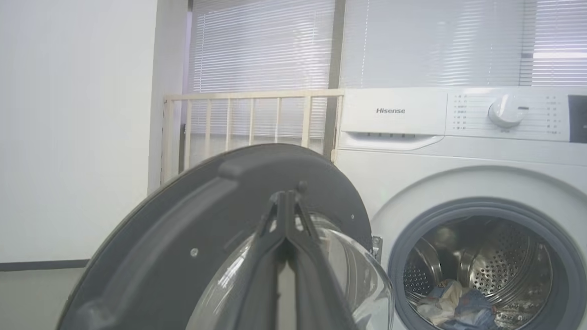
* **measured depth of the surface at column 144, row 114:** 1192 millimeters
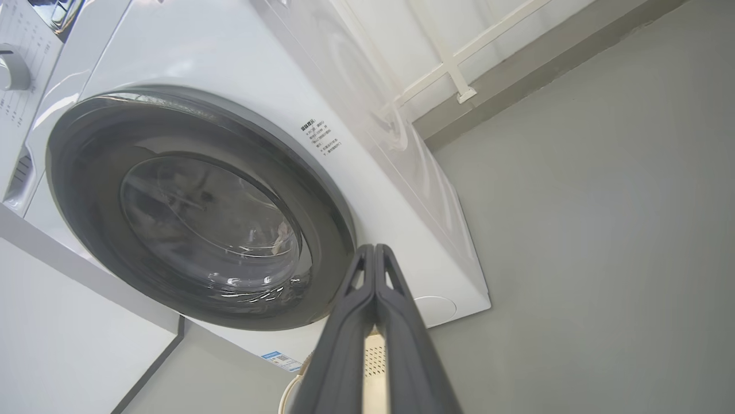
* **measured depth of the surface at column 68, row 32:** 290 millimeters
